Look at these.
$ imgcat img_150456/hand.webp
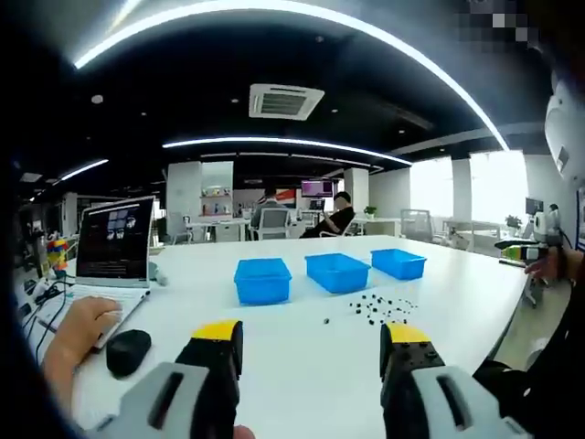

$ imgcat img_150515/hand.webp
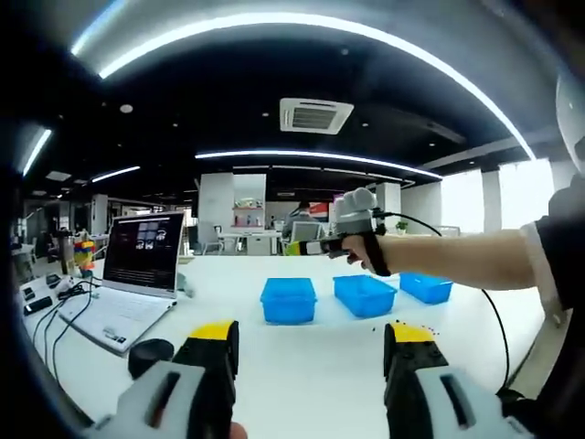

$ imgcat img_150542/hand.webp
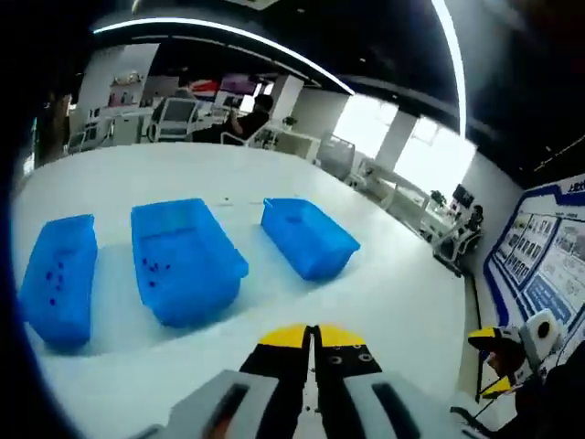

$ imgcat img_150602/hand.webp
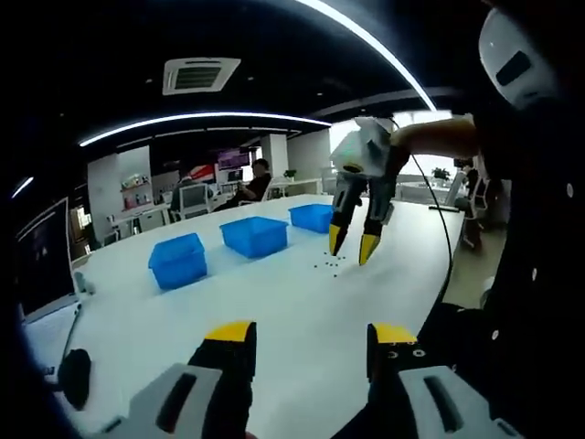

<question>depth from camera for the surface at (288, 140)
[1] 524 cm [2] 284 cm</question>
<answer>1</answer>
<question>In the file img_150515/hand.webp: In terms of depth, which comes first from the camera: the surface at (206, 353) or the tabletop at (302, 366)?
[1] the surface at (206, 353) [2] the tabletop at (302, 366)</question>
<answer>1</answer>
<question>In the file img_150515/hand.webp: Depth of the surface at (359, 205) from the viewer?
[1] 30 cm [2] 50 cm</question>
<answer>1</answer>
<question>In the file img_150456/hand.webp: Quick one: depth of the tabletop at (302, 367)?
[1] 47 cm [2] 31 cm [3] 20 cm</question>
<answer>3</answer>
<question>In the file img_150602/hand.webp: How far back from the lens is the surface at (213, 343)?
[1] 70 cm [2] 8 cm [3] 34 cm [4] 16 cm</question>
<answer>2</answer>
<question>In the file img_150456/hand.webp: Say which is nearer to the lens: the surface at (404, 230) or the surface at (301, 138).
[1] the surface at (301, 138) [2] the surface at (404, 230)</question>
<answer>2</answer>
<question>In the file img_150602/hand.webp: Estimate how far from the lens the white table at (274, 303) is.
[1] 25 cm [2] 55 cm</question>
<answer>1</answer>
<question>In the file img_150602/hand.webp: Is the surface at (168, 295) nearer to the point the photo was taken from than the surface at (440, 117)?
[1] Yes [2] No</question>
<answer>1</answer>
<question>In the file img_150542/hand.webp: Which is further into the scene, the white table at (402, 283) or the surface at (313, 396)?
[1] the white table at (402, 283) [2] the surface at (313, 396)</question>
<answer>1</answer>
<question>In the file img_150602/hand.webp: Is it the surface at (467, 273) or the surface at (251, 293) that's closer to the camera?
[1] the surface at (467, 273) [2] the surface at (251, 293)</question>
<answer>2</answer>
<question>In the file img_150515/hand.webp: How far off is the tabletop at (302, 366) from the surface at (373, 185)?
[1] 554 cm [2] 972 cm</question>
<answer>1</answer>
